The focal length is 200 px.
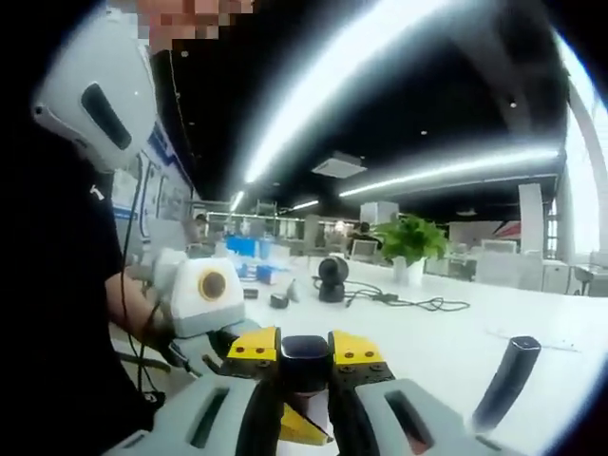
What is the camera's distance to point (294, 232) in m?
5.384

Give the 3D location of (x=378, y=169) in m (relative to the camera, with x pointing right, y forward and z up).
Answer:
(1.385, 3.990, 1.379)

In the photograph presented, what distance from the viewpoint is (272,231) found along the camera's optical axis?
17.592ft

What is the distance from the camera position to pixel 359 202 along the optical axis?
5.343 metres

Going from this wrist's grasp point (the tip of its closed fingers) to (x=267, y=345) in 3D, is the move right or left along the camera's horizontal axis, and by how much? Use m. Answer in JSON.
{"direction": "left", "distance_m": 0.033}

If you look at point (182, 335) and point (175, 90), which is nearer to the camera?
point (182, 335)

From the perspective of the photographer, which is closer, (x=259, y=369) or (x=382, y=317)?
(x=259, y=369)

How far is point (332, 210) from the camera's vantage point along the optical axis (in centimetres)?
541.8

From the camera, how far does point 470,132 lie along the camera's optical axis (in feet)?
6.600

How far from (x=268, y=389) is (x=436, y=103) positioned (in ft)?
9.302

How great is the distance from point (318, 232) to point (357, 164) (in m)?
2.226

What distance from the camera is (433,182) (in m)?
3.711

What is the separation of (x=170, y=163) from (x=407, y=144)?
4248 millimetres

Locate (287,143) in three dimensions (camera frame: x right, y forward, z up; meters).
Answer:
(-0.479, 3.368, 1.636)

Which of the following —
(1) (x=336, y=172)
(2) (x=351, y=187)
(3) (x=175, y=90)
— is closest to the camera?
(3) (x=175, y=90)

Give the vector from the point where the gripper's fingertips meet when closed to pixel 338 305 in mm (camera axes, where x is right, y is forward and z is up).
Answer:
(62, 432, -154)

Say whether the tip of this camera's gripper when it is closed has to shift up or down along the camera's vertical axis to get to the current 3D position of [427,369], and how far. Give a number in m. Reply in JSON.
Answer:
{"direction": "down", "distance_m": 0.156}

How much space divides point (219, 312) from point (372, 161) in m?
4.038

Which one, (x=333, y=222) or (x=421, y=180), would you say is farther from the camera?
(x=333, y=222)

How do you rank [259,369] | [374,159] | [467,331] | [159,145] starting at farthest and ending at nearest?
[374,159] → [159,145] → [467,331] → [259,369]

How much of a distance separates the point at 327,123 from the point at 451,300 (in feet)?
9.394

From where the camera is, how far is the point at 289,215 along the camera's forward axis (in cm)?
541.8

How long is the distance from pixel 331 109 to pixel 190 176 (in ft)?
13.584

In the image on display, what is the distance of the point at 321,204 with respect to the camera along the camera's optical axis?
17.848 feet

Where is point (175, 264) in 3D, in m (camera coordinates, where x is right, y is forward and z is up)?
(-0.116, 0.138, -0.026)

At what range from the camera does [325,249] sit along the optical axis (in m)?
5.303

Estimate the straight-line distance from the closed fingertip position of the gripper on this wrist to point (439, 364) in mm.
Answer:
270
